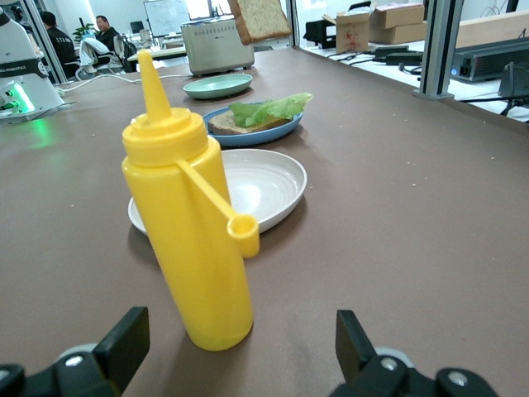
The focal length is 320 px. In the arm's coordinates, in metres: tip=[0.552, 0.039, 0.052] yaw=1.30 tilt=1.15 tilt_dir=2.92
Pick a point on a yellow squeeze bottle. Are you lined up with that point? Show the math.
Yellow squeeze bottle: at (201, 239)
Going straight down, the gripper lands at: (245, 316)
Offset right in the image ≈ -0.015 m
Offset up in the image ≈ 0.013 m
Image right, in the arm's axes = (cos(yaw), sin(yaw)) = (cos(1.30), sin(1.30)) = (0.267, 0.964)
Image up, in the arm's axes = (-sin(yaw), cos(yaw)) = (-0.964, 0.267)
Move = offset right · image right + offset up · image up = -0.015 · (0.267, 0.964) + 0.013 · (-0.964, 0.267) = (-0.017, -0.011) m
New position = tip + move = (0.552, 0.039) + (-0.017, -0.011) = (0.535, 0.028) m
Distance to move = √((-0.017)² + (-0.011)²) = 0.02025 m
Lined up (within 0.02 m)? 0.02025 ≥ 0.02, so no
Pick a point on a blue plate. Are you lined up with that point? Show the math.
Blue plate: at (252, 138)
Going straight down, the gripper lands at: (245, 316)
Offset right in the image ≈ -0.009 m (measured parallel to the ground, though from here the point appears right of the landing spot)
Offset up in the image ≈ 0.367 m
Image right, in the arm's axes = (cos(yaw), sin(yaw)) = (cos(1.30), sin(1.30)) = (0.267, 0.964)
Image up, in the arm's axes = (-sin(yaw), cos(yaw)) = (-0.964, 0.267)
Move = offset right · image right + offset up · image up = -0.009 · (0.267, 0.964) + 0.367 · (-0.964, 0.267) = (-0.356, 0.089) m
New position = tip + move = (0.552, 0.039) + (-0.356, 0.089) = (0.196, 0.128) m
Distance to move = √((-0.356)² + 0.089²) = 0.367 m
Lined up (within 0.02 m)? 0.367 ≥ 0.02, so no
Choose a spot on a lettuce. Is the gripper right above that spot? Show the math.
Lettuce: at (249, 115)
Going straight down, the gripper lands at: (245, 316)
Offset right in the image ≈ -0.013 m
Offset up in the image ≈ 0.425 m
Image right, in the arm's axes = (cos(yaw), sin(yaw)) = (cos(1.30), sin(1.30)) = (0.267, 0.964)
Image up, in the arm's axes = (-sin(yaw), cos(yaw)) = (-0.964, 0.267)
Move = offset right · image right + offset up · image up = -0.013 · (0.267, 0.964) + 0.425 · (-0.964, 0.267) = (-0.413, 0.101) m
New position = tip + move = (0.552, 0.039) + (-0.413, 0.101) = (0.139, 0.140) m
Distance to move = √((-0.413)² + 0.101²) = 0.425 m
Lined up (within 0.02 m)? 0.425 ≥ 0.02, so no
